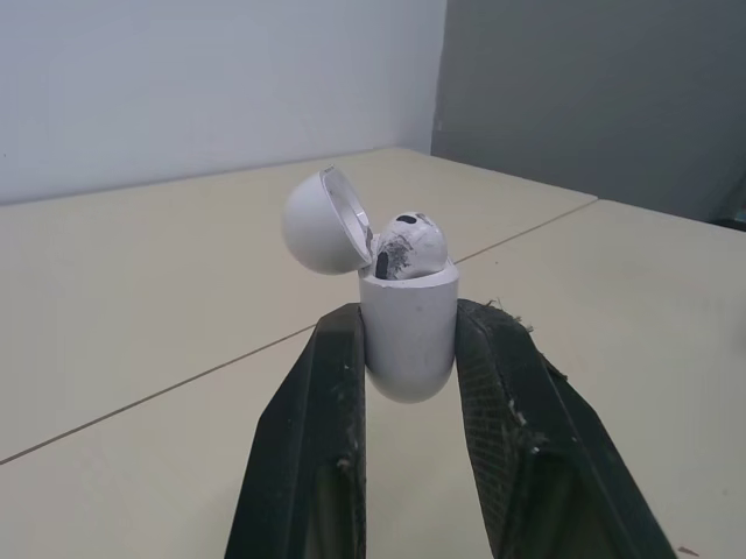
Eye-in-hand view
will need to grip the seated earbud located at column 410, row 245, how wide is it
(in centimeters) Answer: It measures about 1.3 centimeters.
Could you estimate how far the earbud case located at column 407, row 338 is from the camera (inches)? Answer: Around 3.3 inches.
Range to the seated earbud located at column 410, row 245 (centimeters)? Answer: That's 8.5 centimeters.
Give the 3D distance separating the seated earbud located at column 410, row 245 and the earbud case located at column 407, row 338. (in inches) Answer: Somewhere around 0.7 inches.
